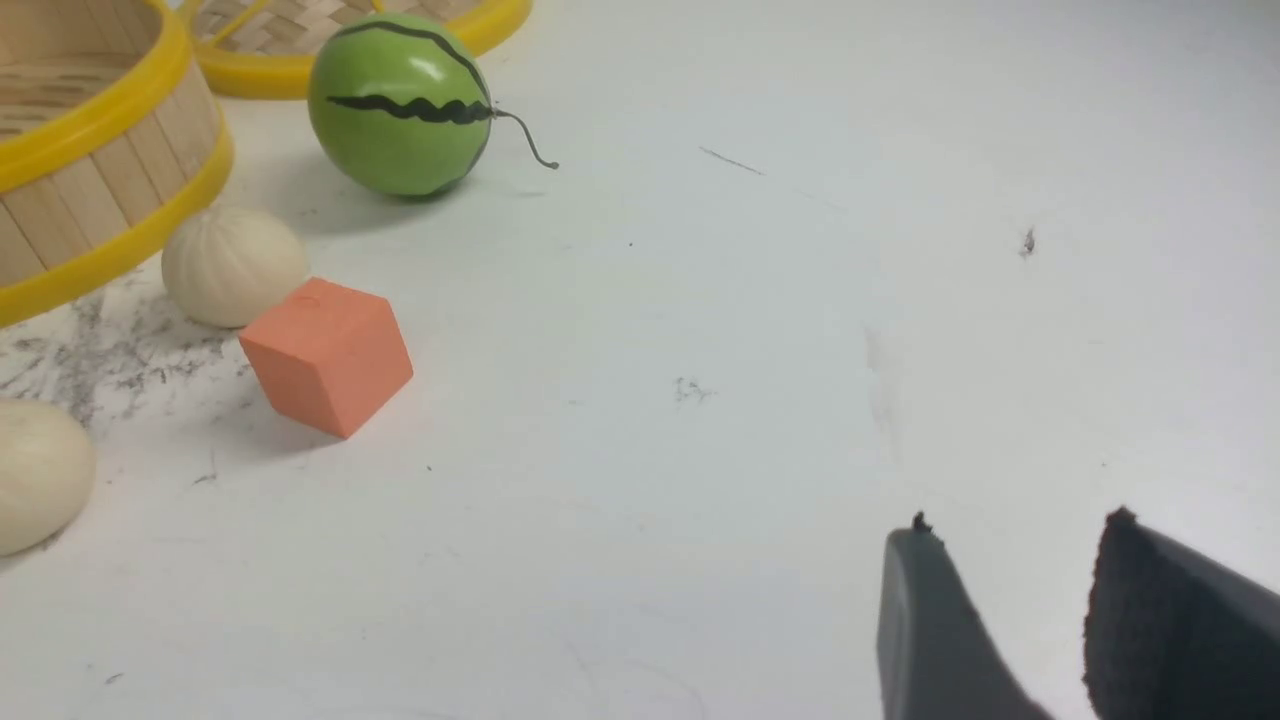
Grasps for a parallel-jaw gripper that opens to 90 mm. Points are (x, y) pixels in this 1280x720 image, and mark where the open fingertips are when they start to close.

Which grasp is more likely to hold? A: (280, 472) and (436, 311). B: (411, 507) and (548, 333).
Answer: A

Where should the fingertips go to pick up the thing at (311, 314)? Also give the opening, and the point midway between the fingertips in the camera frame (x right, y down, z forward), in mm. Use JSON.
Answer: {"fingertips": [[268, 435], [412, 326]], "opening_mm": 64, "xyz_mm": [-110, 0, 317]}

